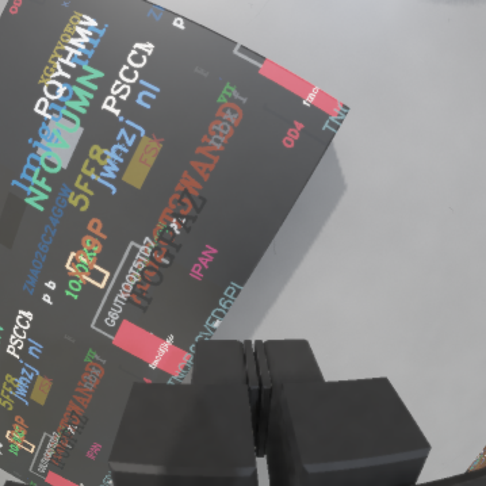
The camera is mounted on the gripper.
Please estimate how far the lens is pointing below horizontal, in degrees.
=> 75°
